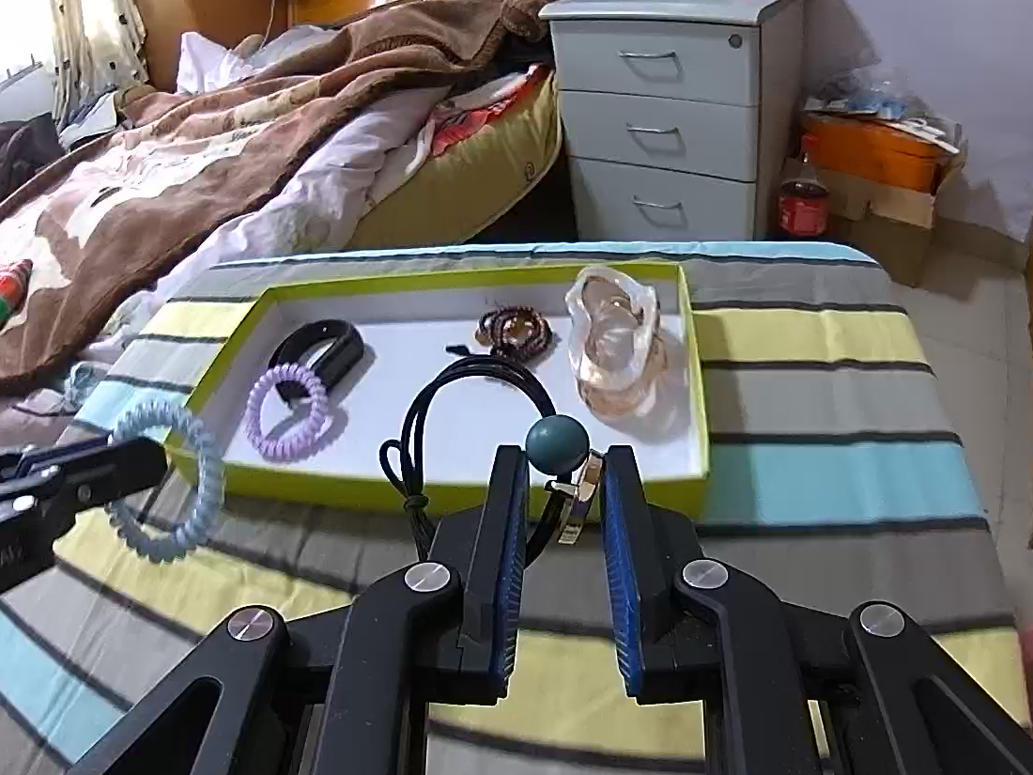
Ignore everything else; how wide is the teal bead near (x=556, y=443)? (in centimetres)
1.3 centimetres.
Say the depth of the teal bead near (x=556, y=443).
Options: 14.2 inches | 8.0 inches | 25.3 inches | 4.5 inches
4.5 inches
